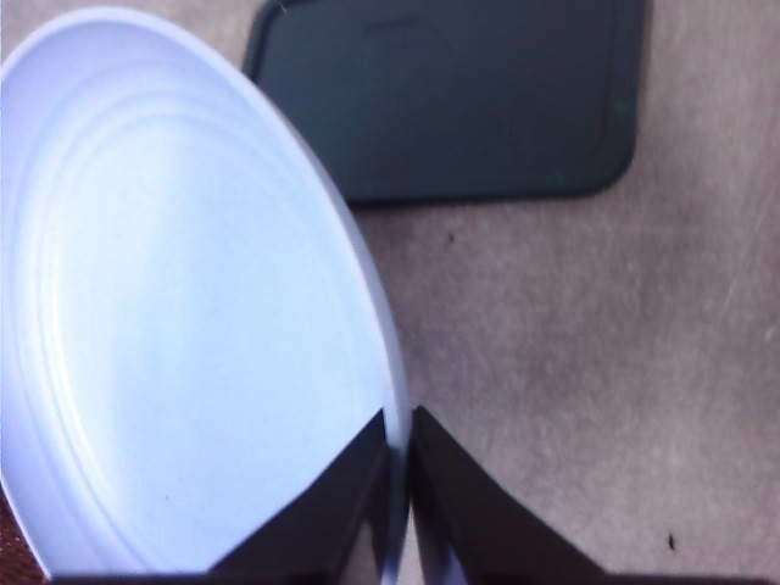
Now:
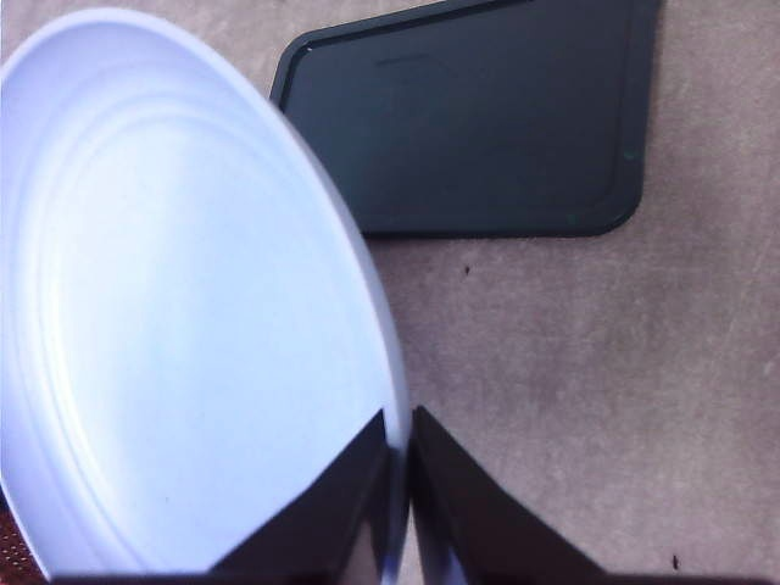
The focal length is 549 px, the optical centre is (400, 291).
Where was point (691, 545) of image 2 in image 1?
[688, 523]
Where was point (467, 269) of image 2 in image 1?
[451, 238]
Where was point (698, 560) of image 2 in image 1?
[696, 539]
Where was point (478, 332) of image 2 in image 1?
[463, 303]
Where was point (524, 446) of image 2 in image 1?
[512, 422]
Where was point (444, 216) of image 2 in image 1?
[425, 181]
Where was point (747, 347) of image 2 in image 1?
[748, 312]
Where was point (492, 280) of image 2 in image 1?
[477, 249]
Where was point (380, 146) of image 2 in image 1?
[358, 110]
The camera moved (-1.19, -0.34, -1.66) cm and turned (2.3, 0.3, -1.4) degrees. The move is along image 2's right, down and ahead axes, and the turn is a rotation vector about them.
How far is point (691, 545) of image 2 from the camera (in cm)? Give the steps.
Match in image 1: (688, 523)
Lens distortion: small
With the camera's turn undone = (688, 523) rotated by (-2.3, -0.3, 1.4) degrees = (683, 556)
Parallax in y = 556 − 545 = 11 px
Pixels from centre = 556 − 291 = 265 px
Depth = (focal length × move down − pixels from centre × move ahead) / parallax = (549 × (-0.34) − 265 × (-1.66)) / 11 = (-186.66 − (-439.9)) / 11 = 253.24 / 11 = 23.0 cm
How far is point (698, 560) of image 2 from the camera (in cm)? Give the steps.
Match in image 1: (696, 539)
Lens distortion: small
With the camera's turn undone = (696, 539) rotated by (-2.3, -0.3, 1.4) degrees = (692, 573)
Parallax in y = 573 − 560 = 13 px
Pixels from centre = 573 − 291 = 282 px
Depth = (focal length × move down − pixels from centre × move ahead) / parallax = (549 × (-0.34) − 282 × (-1.66)) / 13 = (-186.66 − (-468.12)) / 13 = 281.46 / 13 = 21.7 cm
